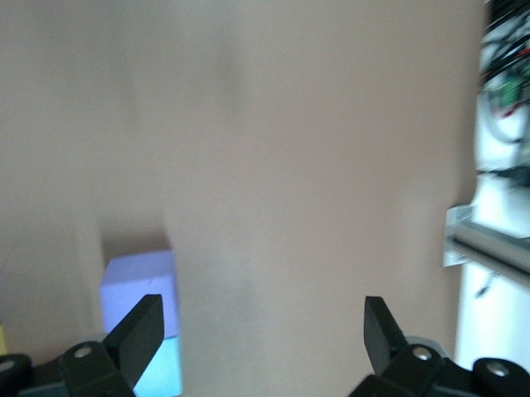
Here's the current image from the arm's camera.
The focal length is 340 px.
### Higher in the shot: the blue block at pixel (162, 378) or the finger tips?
The finger tips

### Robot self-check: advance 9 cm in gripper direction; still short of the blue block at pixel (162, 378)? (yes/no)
Yes

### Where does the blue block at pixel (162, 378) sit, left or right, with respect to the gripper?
Left

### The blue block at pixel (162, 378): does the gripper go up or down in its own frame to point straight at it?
Down

